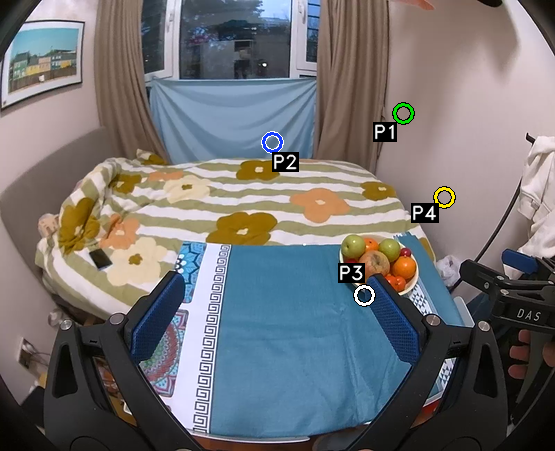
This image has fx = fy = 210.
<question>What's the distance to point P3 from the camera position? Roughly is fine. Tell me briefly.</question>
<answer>Estimated at 0.40 meters.</answer>
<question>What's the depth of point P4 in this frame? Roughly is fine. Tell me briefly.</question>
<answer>About 0.86 meters.</answer>
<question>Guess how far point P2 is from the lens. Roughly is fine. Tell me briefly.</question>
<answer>Looks like 1.65 meters.</answer>
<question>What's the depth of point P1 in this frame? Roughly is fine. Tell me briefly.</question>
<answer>Point P1 sits about 1.12 meters away.</answer>
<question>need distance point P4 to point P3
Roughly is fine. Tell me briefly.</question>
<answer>Around 0.87 meters.</answer>
